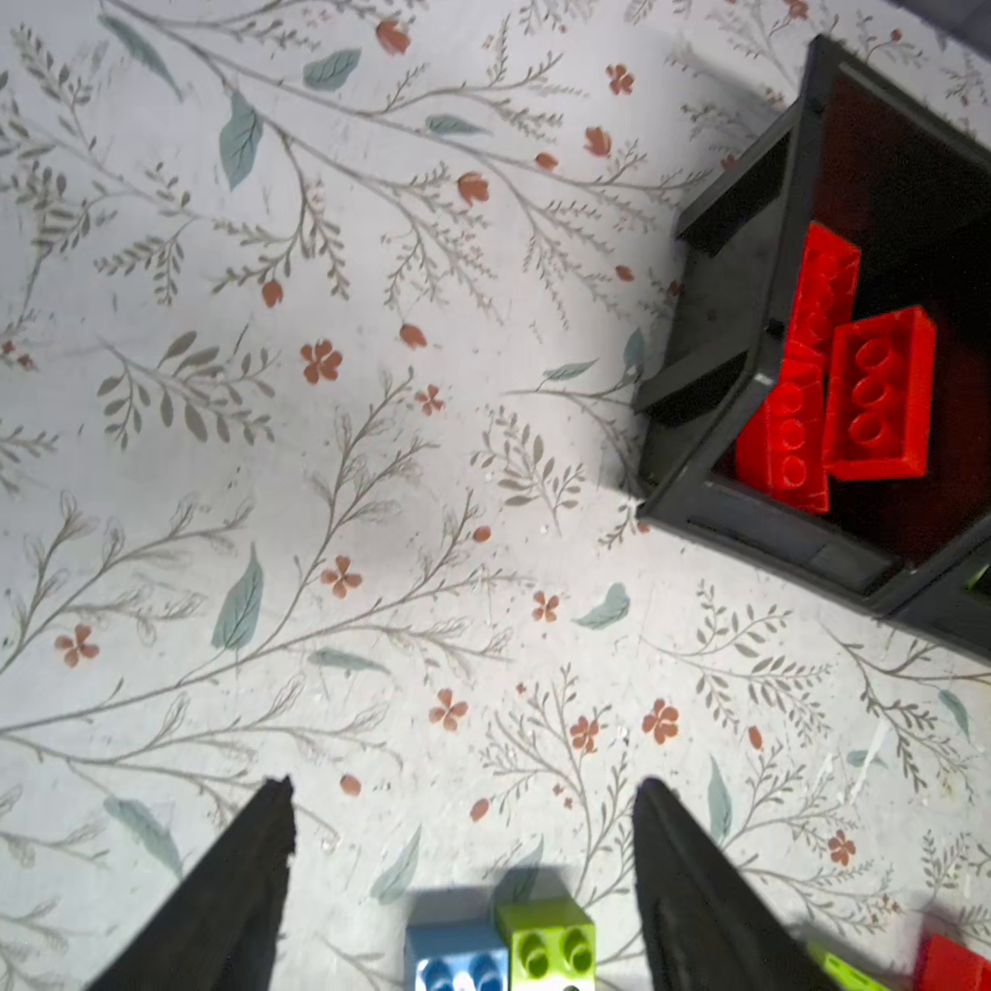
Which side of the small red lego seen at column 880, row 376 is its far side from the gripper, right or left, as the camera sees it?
right

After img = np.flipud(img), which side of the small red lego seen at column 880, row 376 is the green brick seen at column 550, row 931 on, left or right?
left

